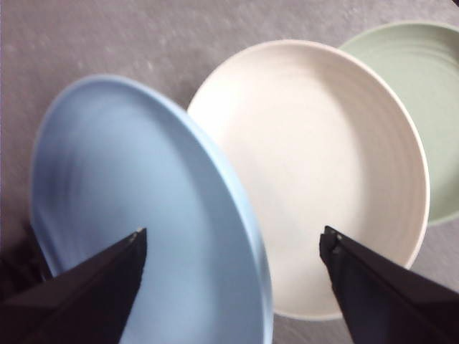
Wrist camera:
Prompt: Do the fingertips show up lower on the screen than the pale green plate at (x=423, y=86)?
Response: yes

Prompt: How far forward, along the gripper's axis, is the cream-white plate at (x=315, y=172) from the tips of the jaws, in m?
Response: 0.110 m

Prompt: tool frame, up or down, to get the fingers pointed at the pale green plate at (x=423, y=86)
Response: up

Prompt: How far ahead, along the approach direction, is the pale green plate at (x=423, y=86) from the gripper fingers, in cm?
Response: 22.3 cm

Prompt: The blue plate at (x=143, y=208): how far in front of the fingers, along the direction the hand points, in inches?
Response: 2.4 in

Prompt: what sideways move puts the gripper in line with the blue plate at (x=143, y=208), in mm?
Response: 54 mm left

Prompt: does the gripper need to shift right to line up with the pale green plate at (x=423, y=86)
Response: yes

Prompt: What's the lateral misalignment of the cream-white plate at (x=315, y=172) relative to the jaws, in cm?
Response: 6.0 cm right

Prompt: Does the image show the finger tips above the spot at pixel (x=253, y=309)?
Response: yes

